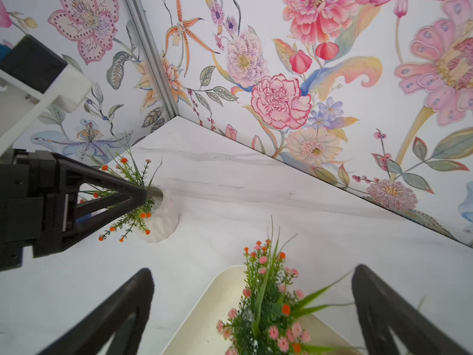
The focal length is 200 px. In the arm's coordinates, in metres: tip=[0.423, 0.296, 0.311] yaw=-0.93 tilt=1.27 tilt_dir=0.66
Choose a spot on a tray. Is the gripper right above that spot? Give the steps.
Tray: at (213, 297)
Going straight down, the gripper lands at: (259, 341)
Gap right in the picture ~ -0.073 m
Gap up in the picture ~ 0.064 m
Picture right, in the arm's axes = (cos(yaw), sin(yaw)) = (cos(-0.93), sin(-0.93)) = (0.598, -0.802)
Picture up, in the arm's axes = (-sin(yaw), cos(yaw)) = (0.802, 0.598)
Move = gap right * picture right + gap up * picture up = -0.073 * (0.598, -0.802) + 0.064 * (0.802, 0.598) = (0.008, 0.097) m
New position = tip + move = (0.423, 0.296) + (0.008, 0.097) = (0.431, 0.393) m
Length of the move = sqrt(0.008**2 + 0.097**2) = 0.097 m
Lined up (within 0.02 m)? 0.097 >= 0.02, so no
